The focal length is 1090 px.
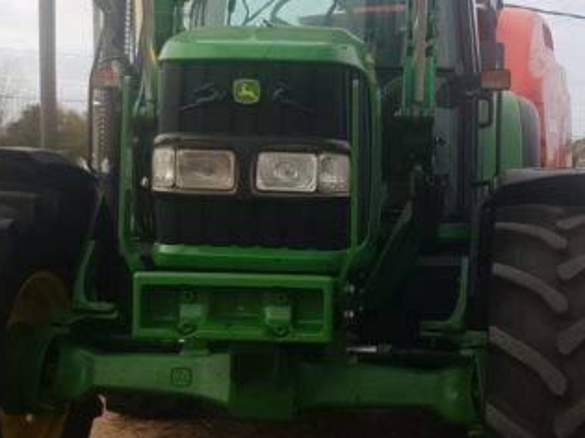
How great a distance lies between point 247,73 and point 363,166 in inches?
20.0

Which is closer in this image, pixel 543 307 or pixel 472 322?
pixel 543 307

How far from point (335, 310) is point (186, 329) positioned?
1.59 ft

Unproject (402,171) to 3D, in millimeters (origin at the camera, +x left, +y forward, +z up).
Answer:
(-407, 4024, 176)

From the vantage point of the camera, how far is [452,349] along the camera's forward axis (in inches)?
154

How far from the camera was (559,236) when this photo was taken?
354cm

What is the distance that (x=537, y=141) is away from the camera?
8.30 meters

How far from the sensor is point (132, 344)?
3972 mm

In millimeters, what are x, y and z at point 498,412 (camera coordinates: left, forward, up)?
(-640, 3357, -602)

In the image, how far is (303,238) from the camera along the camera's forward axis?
353cm

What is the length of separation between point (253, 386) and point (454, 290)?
1.01 m

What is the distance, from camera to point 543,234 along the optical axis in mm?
3522

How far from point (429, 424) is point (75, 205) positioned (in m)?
2.52

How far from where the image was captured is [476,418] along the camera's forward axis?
3.59 meters

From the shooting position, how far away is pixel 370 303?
13.1 ft

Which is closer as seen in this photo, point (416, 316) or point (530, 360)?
point (530, 360)

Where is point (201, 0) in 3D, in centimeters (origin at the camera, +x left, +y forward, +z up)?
(38, 457, 92)

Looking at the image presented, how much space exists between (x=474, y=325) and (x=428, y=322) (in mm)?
243

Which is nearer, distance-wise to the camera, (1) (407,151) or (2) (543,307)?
(2) (543,307)

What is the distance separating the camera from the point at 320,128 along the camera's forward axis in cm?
353

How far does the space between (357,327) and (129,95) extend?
119cm
